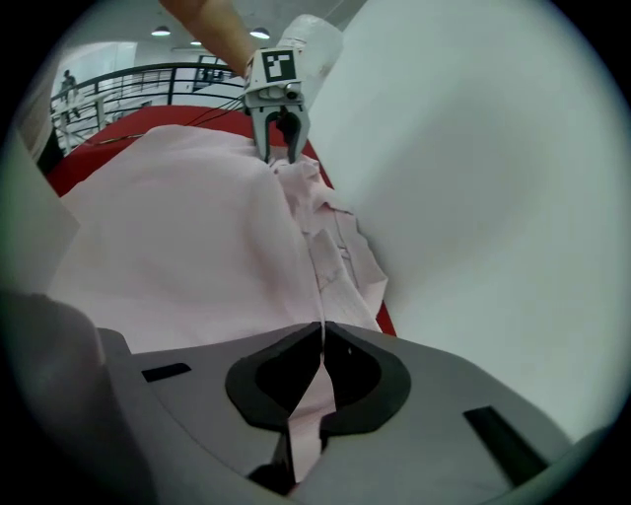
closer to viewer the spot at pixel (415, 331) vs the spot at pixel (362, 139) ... The spot at pixel (415, 331).
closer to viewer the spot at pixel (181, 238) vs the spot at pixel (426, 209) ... The spot at pixel (181, 238).
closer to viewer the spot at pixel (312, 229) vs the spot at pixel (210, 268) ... The spot at pixel (210, 268).
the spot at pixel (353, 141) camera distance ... 321 millimeters.
